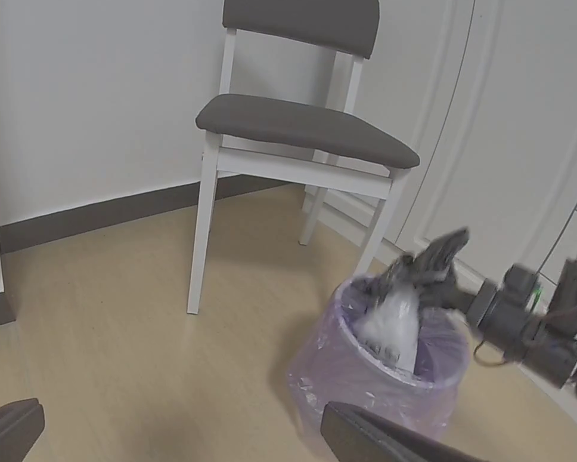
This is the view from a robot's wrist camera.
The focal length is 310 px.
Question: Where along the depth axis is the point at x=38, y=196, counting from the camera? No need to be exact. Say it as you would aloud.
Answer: sixty-four centimetres

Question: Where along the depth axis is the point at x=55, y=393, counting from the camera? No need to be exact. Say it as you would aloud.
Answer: thirty-nine centimetres

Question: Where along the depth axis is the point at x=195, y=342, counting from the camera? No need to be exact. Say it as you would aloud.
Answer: sixty centimetres

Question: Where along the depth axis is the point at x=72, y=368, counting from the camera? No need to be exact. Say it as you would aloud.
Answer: forty-four centimetres

